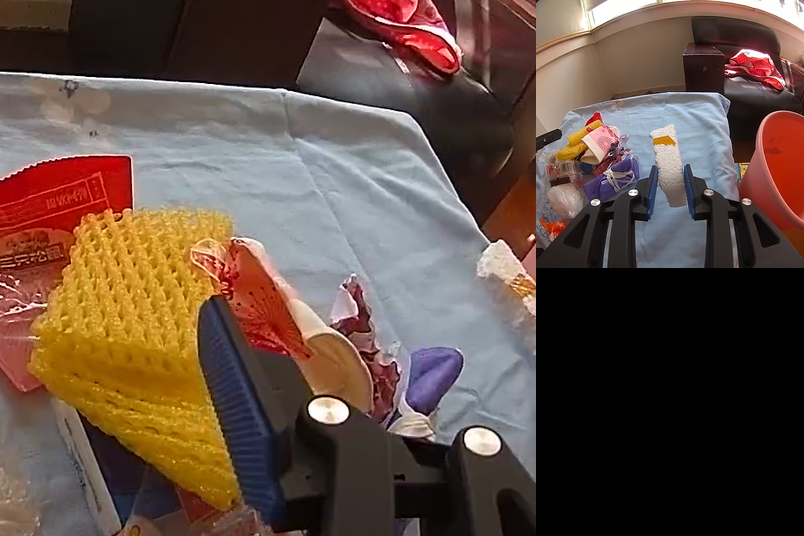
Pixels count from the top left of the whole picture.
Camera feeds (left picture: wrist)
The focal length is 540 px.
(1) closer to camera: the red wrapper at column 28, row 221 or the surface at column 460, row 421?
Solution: the red wrapper at column 28, row 221
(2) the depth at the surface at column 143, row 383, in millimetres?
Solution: 150 millimetres
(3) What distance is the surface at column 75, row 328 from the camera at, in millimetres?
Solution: 147 millimetres
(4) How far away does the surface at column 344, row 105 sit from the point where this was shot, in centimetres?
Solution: 38.7 centimetres
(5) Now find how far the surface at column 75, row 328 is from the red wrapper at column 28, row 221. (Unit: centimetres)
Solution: 8.3 centimetres
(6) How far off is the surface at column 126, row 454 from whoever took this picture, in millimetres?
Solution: 157 millimetres
